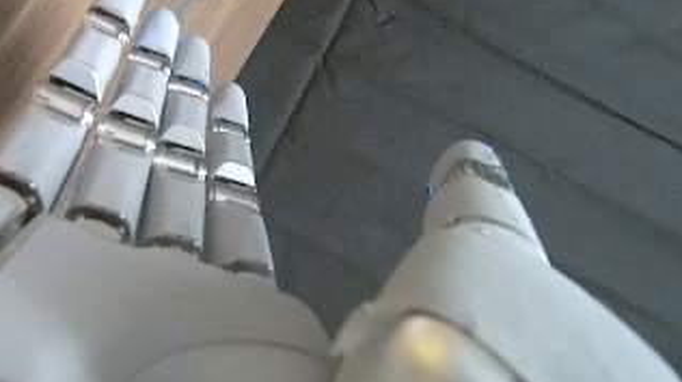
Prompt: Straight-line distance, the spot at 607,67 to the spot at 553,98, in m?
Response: 0.070 m

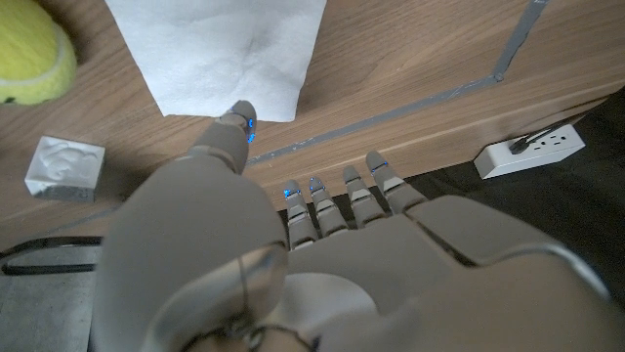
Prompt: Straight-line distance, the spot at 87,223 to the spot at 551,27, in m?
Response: 0.829 m

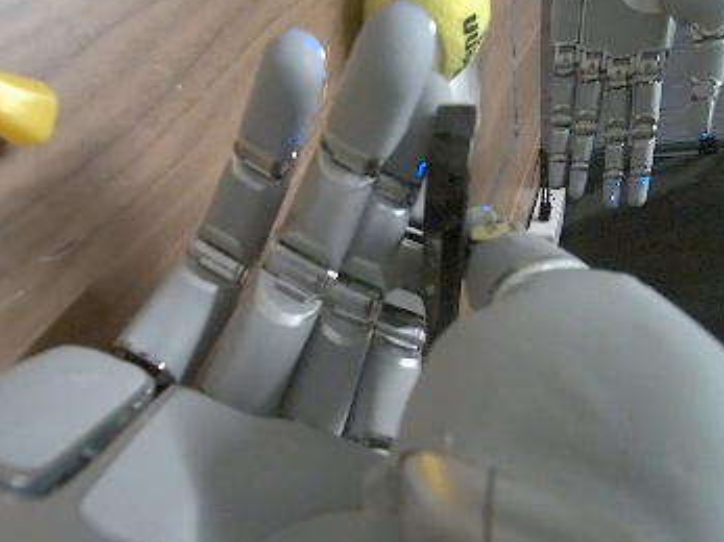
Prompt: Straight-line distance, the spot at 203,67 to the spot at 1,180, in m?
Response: 0.079 m

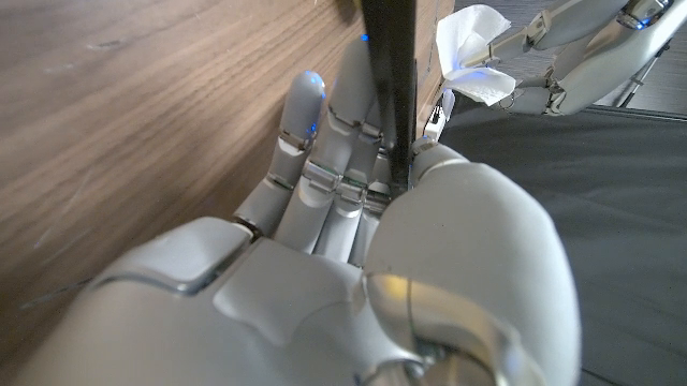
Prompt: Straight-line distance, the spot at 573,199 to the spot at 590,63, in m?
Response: 0.573 m

